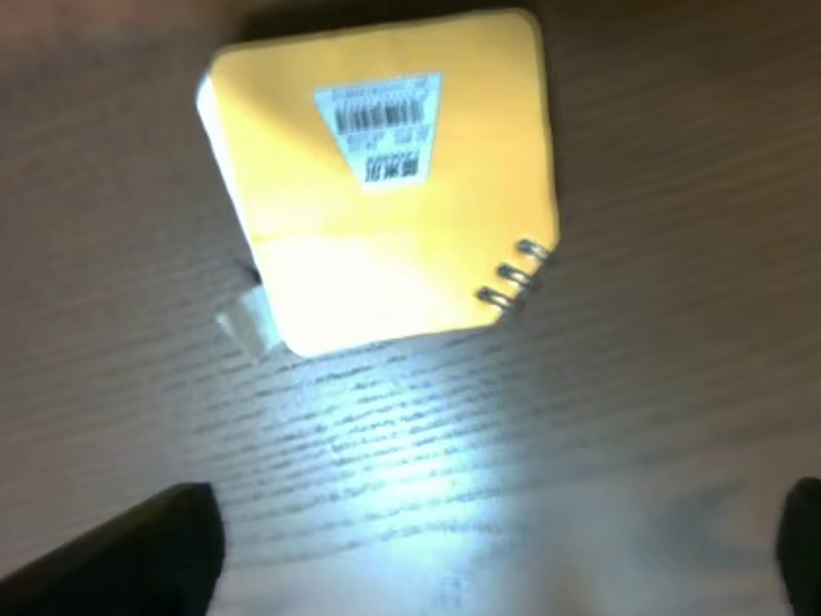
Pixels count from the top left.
Q1. How far does the camera sit from the notepad at (378, 124)?
A1. The notepad at (378, 124) sits about 15.6 centimetres away.

Q2. To pick up the notepad at (378, 124), how wide is it across?
A2. It's about 8.2 centimetres across.

